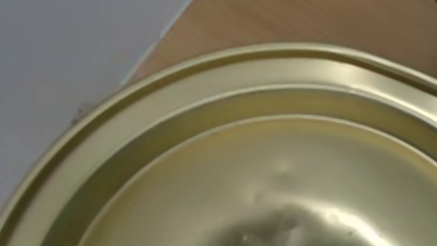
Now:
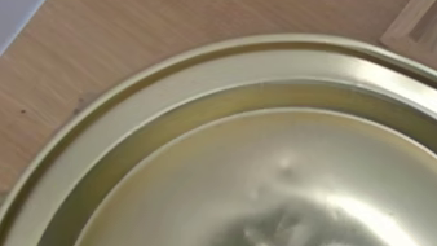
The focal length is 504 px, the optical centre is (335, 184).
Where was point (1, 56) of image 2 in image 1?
[136, 70]
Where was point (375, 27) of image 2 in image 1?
out of view
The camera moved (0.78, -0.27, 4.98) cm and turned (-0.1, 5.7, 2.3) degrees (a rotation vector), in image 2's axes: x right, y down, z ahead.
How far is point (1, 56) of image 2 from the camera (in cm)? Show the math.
In image 1: (136, 70)
Lens distortion: small
Corrected for the turn = (136, 70) rotated by (0.1, -5.7, -2.3) degrees = (71, 73)
Disparity in x = 71 - 1 = 70 px
Pixels from centre = 71 - 335 = -264 px
Depth = (focal length * move right - pixels from centre * move ahead) / disparity = (504 * 0.78 - (-264) * 4.98) / 70 = (393.12 - (-1314.72)) / 70 = 1707.84 / 70 = 24.4 cm
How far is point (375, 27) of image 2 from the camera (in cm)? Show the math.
In image 1: out of view, so can't triangulate
Estimated depth ≈ 22.0 cm
